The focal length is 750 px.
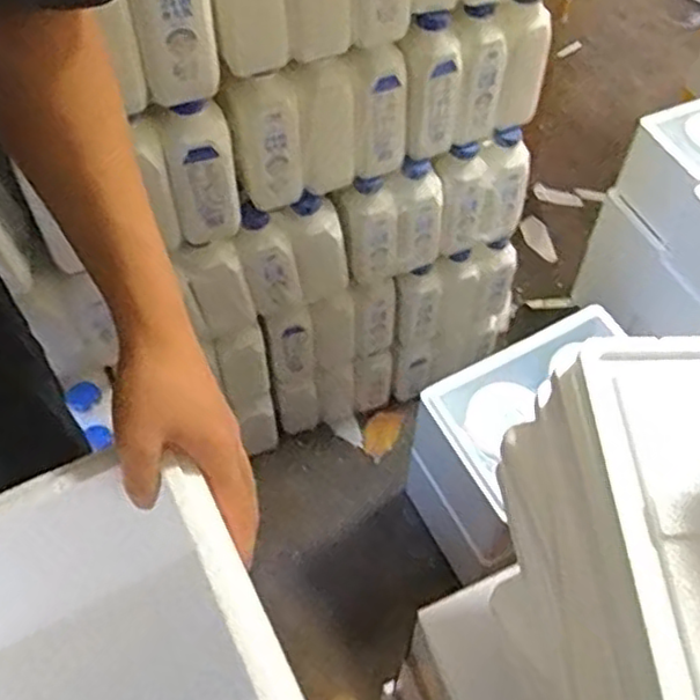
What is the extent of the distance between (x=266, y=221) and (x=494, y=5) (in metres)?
0.381

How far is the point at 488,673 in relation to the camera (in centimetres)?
60.1

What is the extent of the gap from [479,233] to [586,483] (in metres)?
0.727

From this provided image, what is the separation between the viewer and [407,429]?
4.666 ft

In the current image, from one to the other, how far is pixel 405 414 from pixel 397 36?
0.783 meters

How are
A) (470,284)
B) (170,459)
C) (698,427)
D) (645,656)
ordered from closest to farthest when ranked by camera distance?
(645,656), (698,427), (170,459), (470,284)

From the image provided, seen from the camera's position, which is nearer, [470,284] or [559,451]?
[559,451]

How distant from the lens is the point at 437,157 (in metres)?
1.019

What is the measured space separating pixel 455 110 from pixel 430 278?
28.7 centimetres

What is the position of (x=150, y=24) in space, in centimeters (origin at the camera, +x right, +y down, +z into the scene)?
(-17.6, -29.0, 67.0)

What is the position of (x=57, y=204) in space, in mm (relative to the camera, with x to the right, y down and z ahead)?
(-168, -85, 447)

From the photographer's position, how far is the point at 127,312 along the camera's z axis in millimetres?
448

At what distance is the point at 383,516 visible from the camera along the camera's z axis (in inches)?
53.04

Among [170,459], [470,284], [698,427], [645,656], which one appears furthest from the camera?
[470,284]

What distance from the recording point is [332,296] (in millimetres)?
1124

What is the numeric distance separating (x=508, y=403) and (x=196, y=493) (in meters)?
0.723

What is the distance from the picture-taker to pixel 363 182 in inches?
38.32

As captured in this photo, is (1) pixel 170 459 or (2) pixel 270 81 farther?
(2) pixel 270 81

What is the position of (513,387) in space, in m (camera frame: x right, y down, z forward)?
(0.247, 0.056, 1.118)

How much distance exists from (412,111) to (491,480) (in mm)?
502

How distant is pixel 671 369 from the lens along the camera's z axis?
447 millimetres

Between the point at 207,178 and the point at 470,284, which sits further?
the point at 470,284

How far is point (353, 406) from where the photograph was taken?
1409mm
